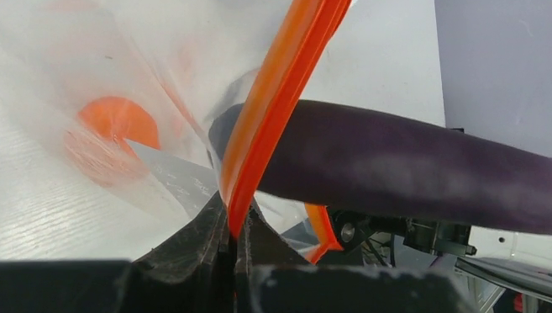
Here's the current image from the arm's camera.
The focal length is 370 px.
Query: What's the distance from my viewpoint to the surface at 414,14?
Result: That's 25.3 in.
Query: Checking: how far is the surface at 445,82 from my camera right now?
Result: About 30.2 in.
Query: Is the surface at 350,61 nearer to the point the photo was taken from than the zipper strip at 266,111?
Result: No
